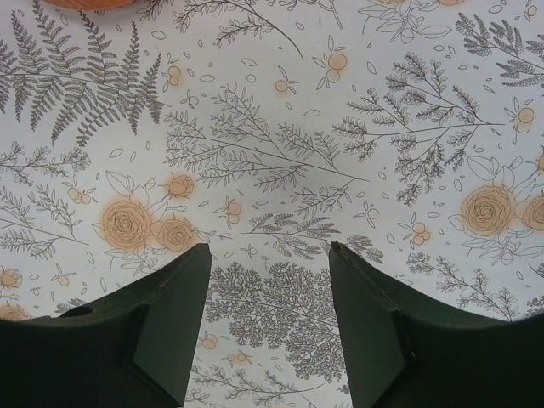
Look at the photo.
**Determine the distance from the surface at (342, 172) to the surface at (41, 106).
[A] 11.9 centimetres [B] 8.5 centimetres [C] 23.4 centimetres [D] 16.6 centimetres**
[C]

**How far off is the surface at (231, 69) from whoever took this picture?
[A] 23.9 centimetres [B] 42.4 centimetres**
[A]

**Which of the surface at (41, 106) and the surface at (409, 298) is at the front, depth-wise?
[A] the surface at (41, 106) [B] the surface at (409, 298)**
[B]

**How much distance lies between the surface at (172, 231) and the surface at (231, 69), point to point?
[A] 2.2 centimetres [B] 13.1 centimetres [C] 7.2 centimetres [D] 3.9 centimetres**
[B]

**Now determine: the surface at (298, 18) or the surface at (172, 231), which is farther from the camera?
[A] the surface at (172, 231) [B] the surface at (298, 18)**
[A]

